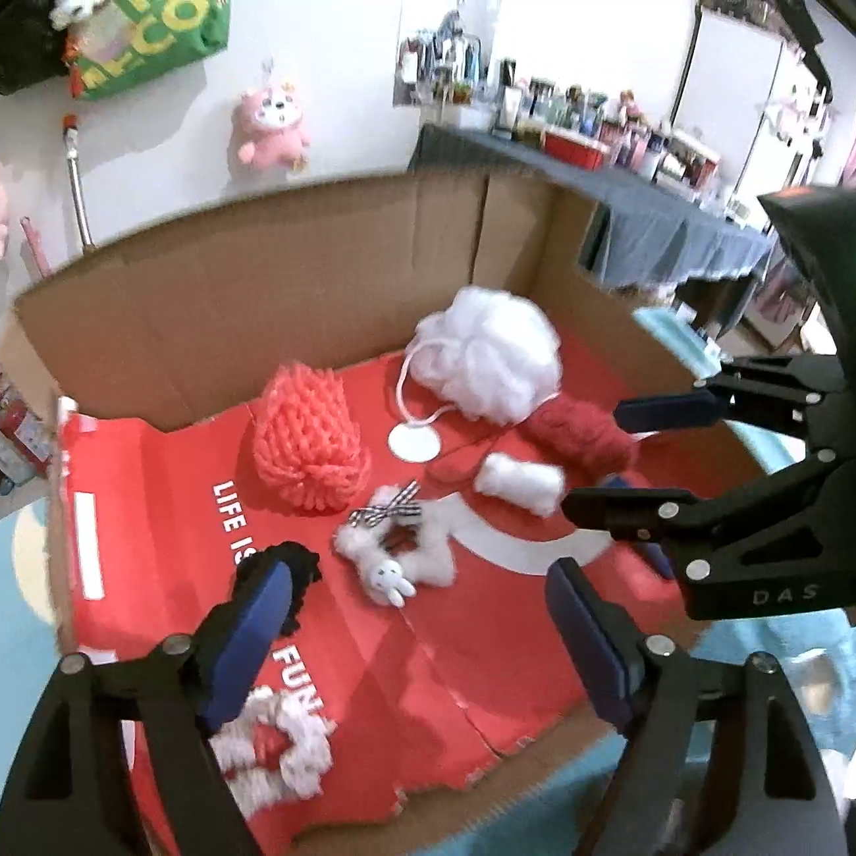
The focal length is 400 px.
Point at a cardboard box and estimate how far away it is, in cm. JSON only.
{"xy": [169, 325], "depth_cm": 18.0}
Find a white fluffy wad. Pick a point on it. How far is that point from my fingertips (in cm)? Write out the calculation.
Where the fingertips would meet: pixel (416, 562), depth ~ 13.1 cm
White fluffy wad: pixel (487, 355), depth ~ 22.6 cm
Ahead = object depth - fingertip depth = 22.6 - 13.1 = 9.5 cm
Right of the fingertips ~ 4.1 cm
Down from the fingertips ~ -9.4 cm
Distance = sqrt(ahead**2 + right**2 + down**2) = sqrt(9.5**2 + 4.1**2 + (-9.4)**2) = 14.0 cm
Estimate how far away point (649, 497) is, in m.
0.12
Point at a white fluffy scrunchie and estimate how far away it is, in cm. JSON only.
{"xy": [260, 706], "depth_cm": 13.9}
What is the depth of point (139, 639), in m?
0.14
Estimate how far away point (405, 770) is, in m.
0.14
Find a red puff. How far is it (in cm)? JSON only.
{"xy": [311, 455], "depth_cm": 18.5}
